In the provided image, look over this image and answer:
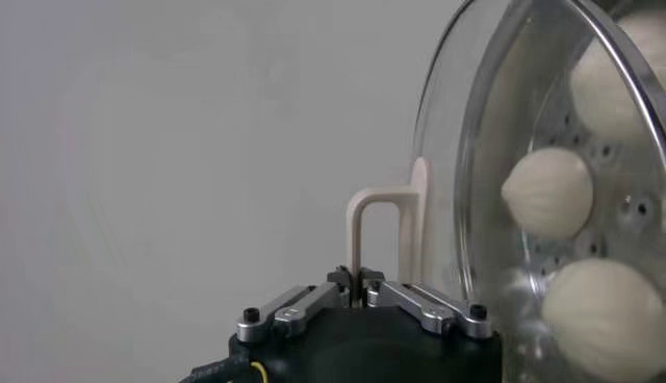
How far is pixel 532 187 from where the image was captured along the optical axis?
0.278 metres

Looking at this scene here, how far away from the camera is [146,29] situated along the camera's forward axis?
508 mm

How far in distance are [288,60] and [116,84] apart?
0.266 m

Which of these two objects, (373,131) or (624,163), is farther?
(373,131)

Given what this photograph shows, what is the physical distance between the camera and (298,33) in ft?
1.665

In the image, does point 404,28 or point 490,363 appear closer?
point 490,363

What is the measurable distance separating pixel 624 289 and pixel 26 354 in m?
0.792

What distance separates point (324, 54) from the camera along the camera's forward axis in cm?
51.1

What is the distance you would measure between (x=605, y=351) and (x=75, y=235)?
0.665 m

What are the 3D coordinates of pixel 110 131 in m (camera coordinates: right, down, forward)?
(-0.347, -0.097, 0.521)

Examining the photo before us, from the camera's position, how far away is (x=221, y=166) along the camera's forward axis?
20.73 inches

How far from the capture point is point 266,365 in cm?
13.1

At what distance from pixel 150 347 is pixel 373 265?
389 millimetres

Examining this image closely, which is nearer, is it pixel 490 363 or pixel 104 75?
pixel 490 363

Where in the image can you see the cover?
[489, 156]

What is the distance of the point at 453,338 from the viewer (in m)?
0.144

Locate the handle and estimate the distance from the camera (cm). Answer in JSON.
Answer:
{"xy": [377, 224], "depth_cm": 53.7}

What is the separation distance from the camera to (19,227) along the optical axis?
1.748ft

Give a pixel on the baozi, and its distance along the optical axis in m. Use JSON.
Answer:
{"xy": [549, 193], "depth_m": 0.268}

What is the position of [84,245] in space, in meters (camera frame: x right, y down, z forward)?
(-0.399, 0.080, 0.537)
